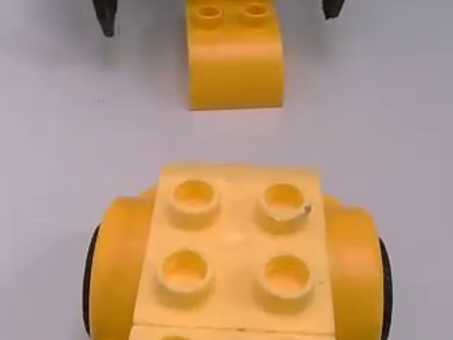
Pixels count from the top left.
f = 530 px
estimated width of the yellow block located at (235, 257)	3.1 cm
